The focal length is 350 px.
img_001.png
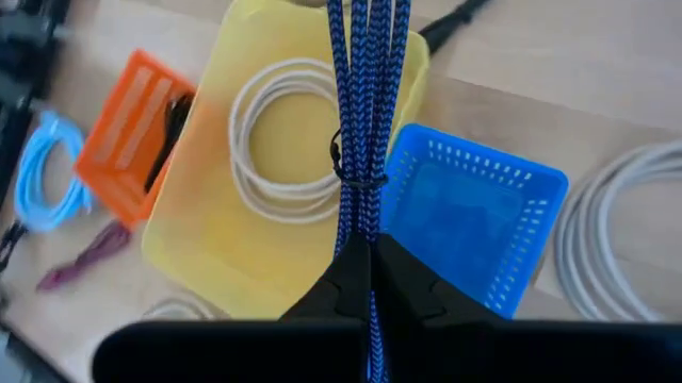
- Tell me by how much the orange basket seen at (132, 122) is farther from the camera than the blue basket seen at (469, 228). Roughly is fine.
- My estimate is 4 inches.
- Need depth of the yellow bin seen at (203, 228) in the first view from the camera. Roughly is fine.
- Roughly 15 inches.
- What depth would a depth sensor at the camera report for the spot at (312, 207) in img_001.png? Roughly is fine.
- I'd say 13 inches.
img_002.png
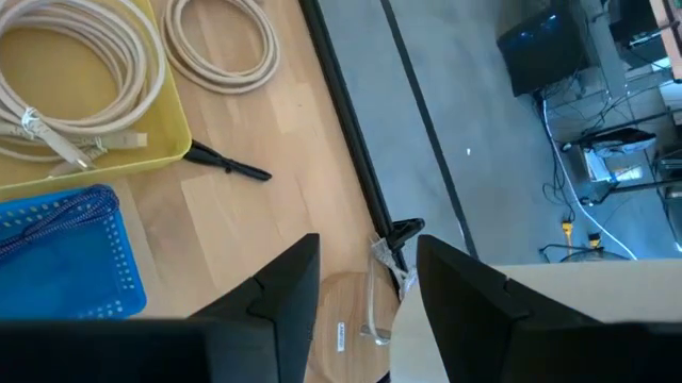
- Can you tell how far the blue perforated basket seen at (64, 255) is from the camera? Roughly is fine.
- It's 12 inches away.
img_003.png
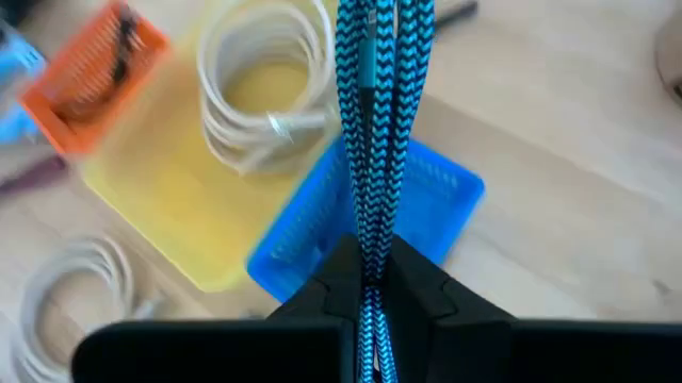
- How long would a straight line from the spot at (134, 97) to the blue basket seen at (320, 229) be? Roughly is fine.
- I get 9 inches.
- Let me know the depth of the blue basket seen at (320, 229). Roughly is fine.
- The blue basket seen at (320, 229) sits about 12 inches away.
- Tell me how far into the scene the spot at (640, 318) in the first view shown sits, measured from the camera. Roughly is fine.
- 10 inches.
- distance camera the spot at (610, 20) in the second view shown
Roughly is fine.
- 95 inches.
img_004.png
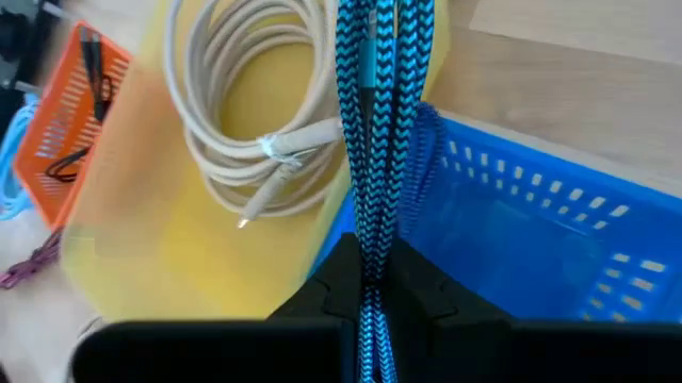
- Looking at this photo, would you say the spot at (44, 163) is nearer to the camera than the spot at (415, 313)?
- no
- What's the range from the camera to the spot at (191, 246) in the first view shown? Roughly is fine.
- Somewhere near 14 inches.
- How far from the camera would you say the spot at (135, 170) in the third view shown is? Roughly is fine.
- I'd say 14 inches.
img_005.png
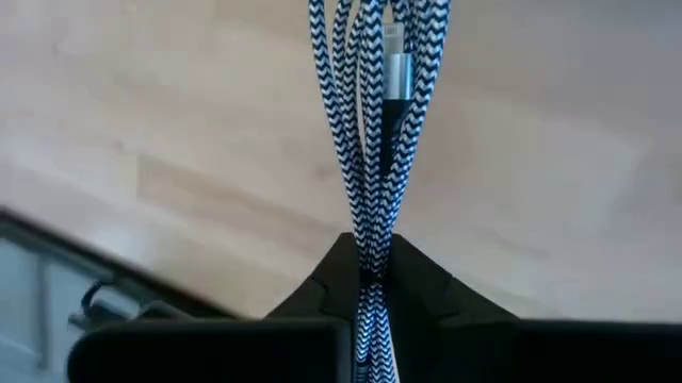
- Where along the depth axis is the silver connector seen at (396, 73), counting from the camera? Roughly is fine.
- Depth: 3 inches.
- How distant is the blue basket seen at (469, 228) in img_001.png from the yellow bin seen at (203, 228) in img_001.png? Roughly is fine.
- Just about 11 inches.
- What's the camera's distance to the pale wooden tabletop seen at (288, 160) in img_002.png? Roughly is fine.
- It's roughly 18 inches from the lens.
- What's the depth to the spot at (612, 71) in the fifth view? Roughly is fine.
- I'd say 6 inches.
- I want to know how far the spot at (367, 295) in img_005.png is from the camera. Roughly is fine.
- 3 inches or so.
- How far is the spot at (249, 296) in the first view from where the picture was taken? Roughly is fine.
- Roughly 14 inches from the viewpoint.
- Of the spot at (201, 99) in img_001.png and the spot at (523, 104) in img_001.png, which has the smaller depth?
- the spot at (523, 104) in img_001.png
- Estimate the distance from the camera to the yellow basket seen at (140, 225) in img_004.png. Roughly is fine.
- Its depth is about 11 inches.
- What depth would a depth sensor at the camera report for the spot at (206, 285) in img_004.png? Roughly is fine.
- Close to 10 inches.
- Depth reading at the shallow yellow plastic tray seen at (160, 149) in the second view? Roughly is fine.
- The camera is 15 inches from the shallow yellow plastic tray seen at (160, 149) in the second view.
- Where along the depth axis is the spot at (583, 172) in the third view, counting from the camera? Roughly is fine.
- Close to 11 inches.
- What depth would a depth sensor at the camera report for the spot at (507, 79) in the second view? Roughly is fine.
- Its depth is about 99 inches.
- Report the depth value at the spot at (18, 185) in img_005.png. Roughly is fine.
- That's 11 inches.
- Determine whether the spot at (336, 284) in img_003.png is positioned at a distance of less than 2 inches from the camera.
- no
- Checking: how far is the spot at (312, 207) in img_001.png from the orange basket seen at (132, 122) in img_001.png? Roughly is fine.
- Just about 9 inches.
